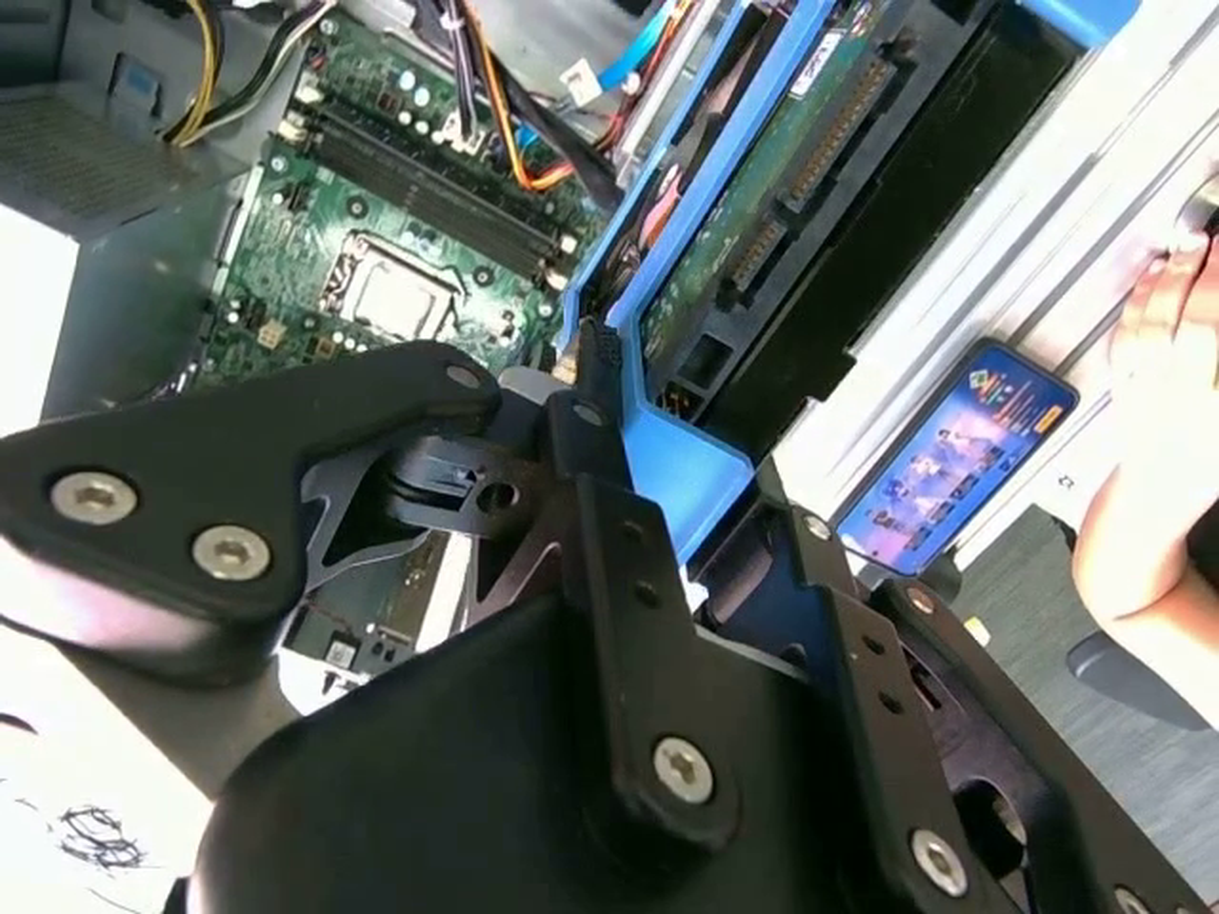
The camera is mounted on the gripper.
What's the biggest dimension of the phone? Looks like 16.2 cm.
